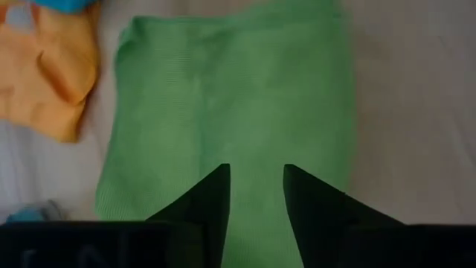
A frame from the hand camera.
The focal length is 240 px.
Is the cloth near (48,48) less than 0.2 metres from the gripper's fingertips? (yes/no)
no
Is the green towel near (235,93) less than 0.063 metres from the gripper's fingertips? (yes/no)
no
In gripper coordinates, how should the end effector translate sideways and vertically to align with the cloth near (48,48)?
left by 0.207 metres / up by 0.057 metres
